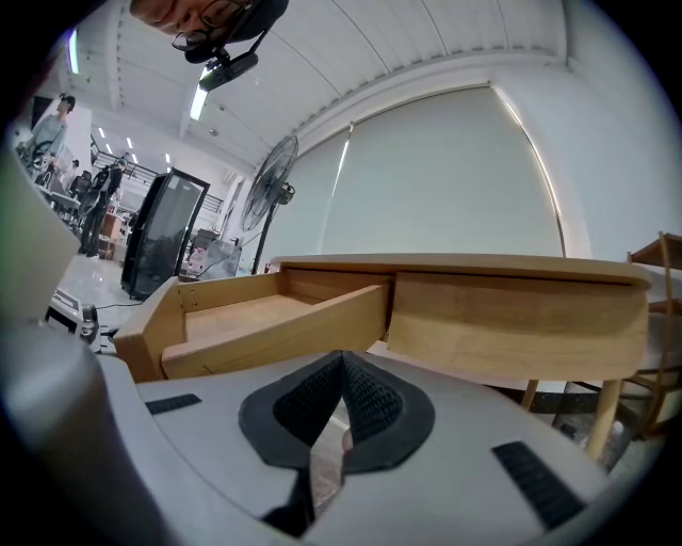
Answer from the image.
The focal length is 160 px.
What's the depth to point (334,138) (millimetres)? about 1946 millimetres
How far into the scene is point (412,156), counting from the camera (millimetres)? about 1098 millimetres
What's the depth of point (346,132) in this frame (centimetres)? about 178.8 centimetres
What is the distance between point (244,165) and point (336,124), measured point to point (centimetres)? about 271.5 centimetres
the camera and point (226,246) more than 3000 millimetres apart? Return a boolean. false
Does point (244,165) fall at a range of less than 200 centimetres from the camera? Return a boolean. false
